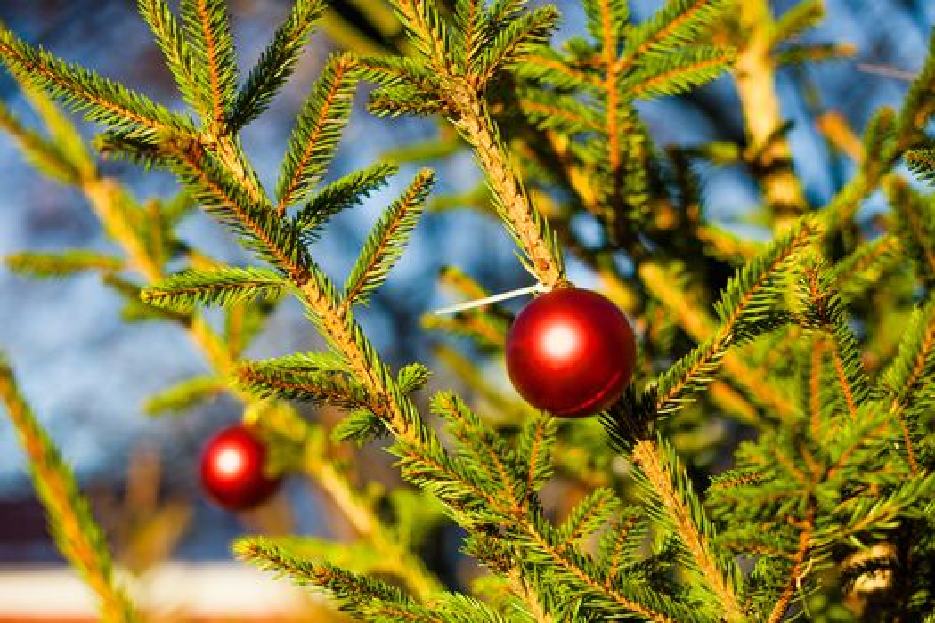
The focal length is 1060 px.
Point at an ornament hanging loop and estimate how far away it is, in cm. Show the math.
Pixel: (492, 299)
Edges: (433, 312), (545, 287)
Apparent size = sqrt((545 - 433)^2 + (312 - 287)^2) = 115 px
Actual size: about 5.6 cm
Distance from the camera = focal length * actual size / apparent size = 1060 * 5.6 / 115 = 51.6 cm
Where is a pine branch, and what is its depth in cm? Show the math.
Pixel: (734, 321)
Edges: (659, 413), (809, 221)
Apparent size = sqrt((809 - 659)^2 + (413 - 221)^2) = 244 px
Actual size: about 11.5 cm
Distance from the camera = focal length * actual size / apparent size = 1060 * 11.5 / 244 = 50.0 cm
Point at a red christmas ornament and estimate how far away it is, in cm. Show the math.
Pixel: (570, 353)
Edges: (506, 353), (634, 353)
Apparent size = 634 - 506 = 128 px
Actual size: about 5.9 cm
Distance from the camera = focal length * actual size / apparent size = 1060 * 5.9 / 128 = 48.9 cm
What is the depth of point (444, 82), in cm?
50.7
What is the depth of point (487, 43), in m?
0.52
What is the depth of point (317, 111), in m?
0.51
